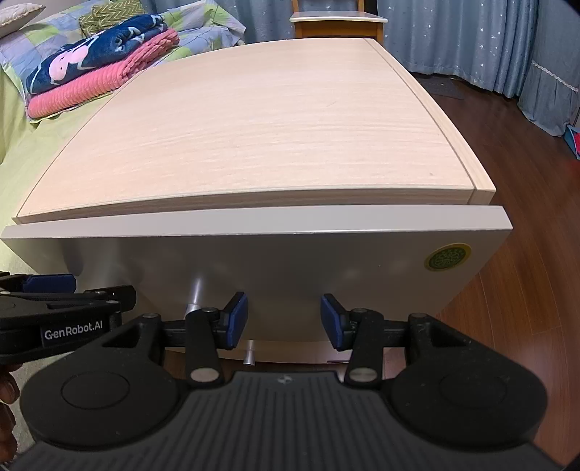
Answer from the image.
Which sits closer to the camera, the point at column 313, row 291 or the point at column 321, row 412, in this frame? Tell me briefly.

That would be the point at column 321, row 412.

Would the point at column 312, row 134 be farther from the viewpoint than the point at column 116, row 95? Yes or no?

No.

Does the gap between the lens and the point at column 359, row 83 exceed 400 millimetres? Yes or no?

No.

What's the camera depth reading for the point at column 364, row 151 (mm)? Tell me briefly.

Maybe 143 millimetres.

